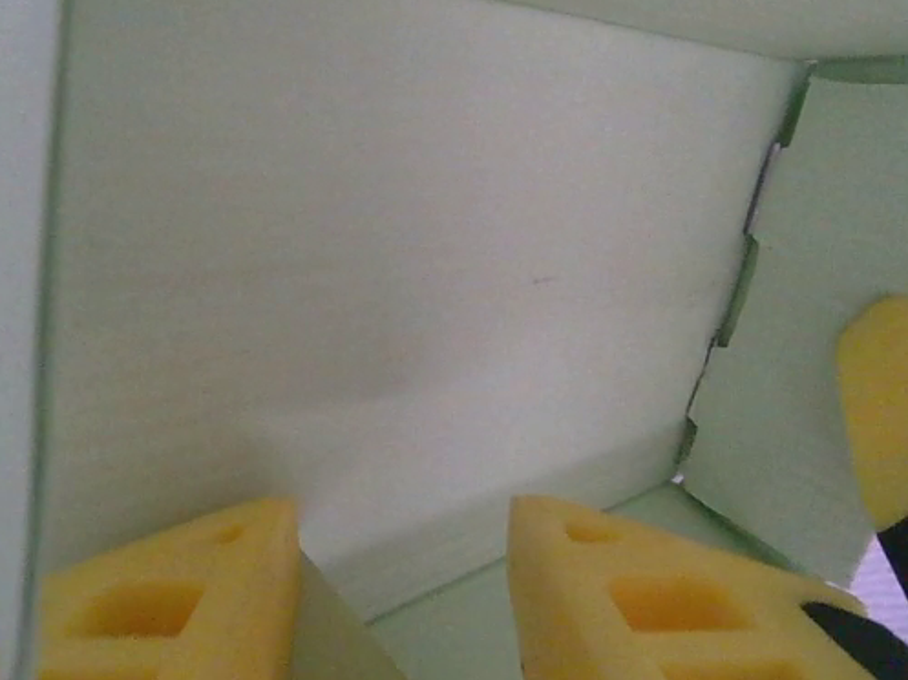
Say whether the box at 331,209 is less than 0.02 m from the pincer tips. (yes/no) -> no
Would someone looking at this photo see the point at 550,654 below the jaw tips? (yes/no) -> yes
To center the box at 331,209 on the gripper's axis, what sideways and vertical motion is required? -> left by 0.009 m / up by 0.039 m
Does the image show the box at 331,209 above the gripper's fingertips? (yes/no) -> yes
